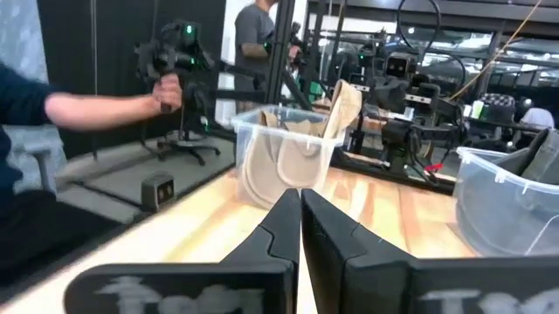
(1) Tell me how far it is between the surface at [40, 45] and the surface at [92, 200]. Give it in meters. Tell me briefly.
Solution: Around 1.12 metres.
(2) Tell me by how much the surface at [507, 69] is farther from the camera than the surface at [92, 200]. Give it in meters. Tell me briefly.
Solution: Roughly 1.82 metres farther from the camera.
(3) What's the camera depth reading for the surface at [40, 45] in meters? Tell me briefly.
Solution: Its depth is about 1.93 metres.
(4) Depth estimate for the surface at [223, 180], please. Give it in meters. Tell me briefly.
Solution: 0.59 metres, roughly.
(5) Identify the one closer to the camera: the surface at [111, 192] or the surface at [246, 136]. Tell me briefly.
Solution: the surface at [246, 136]
